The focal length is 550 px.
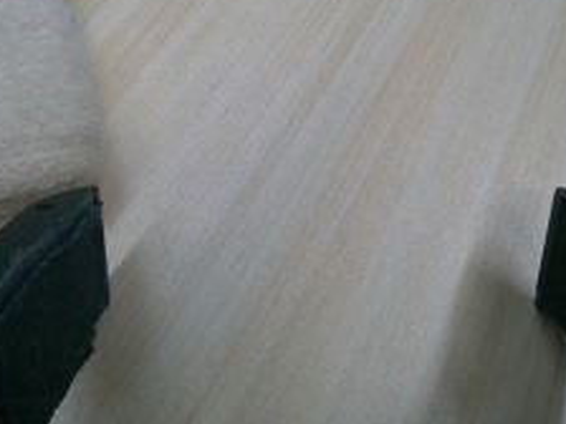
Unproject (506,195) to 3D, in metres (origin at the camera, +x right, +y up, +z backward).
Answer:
(0.046, 0.004, -0.114)

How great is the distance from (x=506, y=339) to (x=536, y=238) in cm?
2.2

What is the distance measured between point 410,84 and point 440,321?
0.055 metres

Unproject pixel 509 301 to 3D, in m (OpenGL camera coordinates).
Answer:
(0.043, -0.017, -0.105)

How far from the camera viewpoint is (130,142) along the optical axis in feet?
0.387

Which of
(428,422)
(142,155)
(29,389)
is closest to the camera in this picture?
(29,389)

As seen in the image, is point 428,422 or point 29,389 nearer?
point 29,389

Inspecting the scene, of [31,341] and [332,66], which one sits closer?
[31,341]

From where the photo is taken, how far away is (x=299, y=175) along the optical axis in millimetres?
115

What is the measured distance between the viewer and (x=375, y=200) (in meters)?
0.113

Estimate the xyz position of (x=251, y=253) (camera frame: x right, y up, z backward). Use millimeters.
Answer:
(-6, -8, -108)

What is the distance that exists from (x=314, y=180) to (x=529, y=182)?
0.149 feet

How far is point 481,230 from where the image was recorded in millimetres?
111

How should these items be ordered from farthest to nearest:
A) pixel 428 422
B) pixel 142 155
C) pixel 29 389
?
pixel 142 155 → pixel 428 422 → pixel 29 389

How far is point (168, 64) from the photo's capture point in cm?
12.7

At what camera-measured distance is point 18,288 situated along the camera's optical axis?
0.214 ft

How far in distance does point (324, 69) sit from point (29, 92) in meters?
0.067

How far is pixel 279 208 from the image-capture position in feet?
0.368

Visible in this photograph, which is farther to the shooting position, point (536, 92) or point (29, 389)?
point (536, 92)

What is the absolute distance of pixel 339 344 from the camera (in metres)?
0.101

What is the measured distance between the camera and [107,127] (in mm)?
120

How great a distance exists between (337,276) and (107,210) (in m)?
0.048

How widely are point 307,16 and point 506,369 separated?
0.091 m
